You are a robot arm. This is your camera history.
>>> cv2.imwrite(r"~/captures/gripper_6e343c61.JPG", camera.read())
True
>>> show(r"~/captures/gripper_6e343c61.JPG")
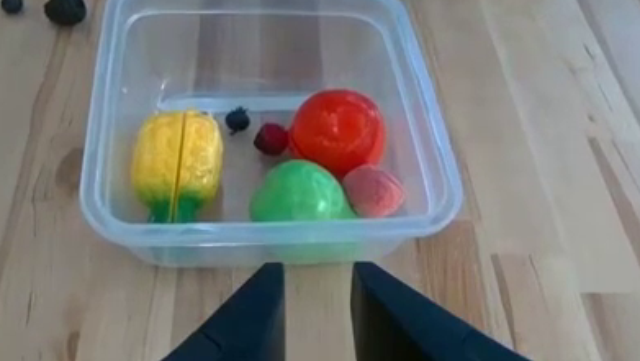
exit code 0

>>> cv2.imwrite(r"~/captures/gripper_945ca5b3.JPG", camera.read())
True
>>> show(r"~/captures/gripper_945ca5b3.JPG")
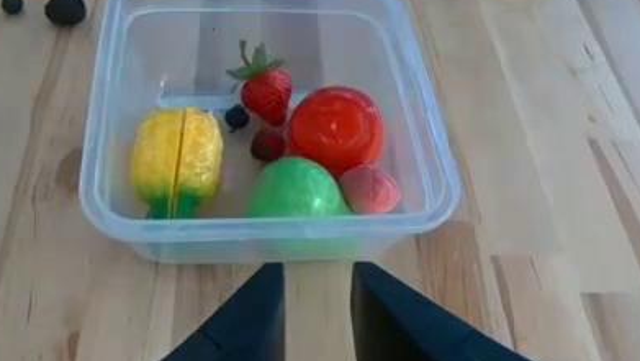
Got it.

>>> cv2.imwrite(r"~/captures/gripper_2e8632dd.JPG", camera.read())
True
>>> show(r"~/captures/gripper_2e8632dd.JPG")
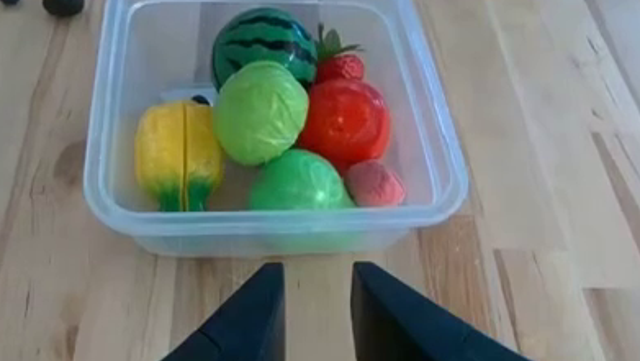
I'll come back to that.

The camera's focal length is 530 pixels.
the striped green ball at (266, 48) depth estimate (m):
0.294
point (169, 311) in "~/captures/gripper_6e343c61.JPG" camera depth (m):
0.251
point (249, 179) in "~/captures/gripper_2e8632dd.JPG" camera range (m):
0.288
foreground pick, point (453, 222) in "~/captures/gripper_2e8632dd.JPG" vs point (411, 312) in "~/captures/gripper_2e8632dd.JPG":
point (411, 312) in "~/captures/gripper_2e8632dd.JPG"
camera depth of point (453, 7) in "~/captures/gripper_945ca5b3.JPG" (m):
0.428
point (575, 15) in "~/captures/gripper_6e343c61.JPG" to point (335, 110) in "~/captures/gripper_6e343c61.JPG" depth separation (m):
0.159
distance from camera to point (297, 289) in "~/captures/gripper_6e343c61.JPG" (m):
0.272
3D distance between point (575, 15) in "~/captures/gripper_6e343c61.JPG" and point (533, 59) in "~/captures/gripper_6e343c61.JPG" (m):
0.075
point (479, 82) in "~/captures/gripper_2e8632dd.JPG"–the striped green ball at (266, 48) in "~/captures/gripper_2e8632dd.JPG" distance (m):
0.176
